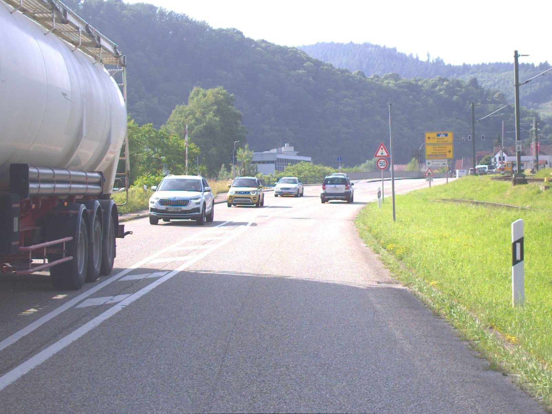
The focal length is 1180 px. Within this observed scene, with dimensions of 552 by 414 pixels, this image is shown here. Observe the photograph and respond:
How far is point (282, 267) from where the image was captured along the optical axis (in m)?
20.1

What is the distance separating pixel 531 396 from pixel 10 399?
3677 millimetres

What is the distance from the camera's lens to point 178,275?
18300mm

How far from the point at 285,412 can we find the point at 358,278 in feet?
34.4

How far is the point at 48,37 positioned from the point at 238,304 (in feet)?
12.9

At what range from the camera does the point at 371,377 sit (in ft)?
30.1

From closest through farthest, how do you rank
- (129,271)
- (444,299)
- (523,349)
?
(523,349)
(444,299)
(129,271)

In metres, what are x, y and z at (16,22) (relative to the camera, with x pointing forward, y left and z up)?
(12.42, 2.74, 1.92)

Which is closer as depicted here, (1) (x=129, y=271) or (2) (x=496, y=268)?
(2) (x=496, y=268)

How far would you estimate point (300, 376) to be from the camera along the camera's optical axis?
908cm

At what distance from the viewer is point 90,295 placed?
15.0m

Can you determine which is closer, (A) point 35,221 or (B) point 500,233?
(A) point 35,221

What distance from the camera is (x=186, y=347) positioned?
10607 millimetres

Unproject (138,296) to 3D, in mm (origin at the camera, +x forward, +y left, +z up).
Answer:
(15062, 1753, -1130)

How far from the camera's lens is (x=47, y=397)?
821 centimetres

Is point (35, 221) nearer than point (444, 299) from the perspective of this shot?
Yes

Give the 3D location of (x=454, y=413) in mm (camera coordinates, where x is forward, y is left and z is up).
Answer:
(7687, -1161, -1335)

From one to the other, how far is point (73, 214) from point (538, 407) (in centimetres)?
1006

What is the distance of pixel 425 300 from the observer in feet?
49.3

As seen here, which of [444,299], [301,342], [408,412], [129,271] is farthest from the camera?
[129,271]

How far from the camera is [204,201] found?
39.9 meters

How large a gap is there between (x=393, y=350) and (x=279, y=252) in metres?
13.3

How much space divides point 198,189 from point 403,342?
96.1 feet
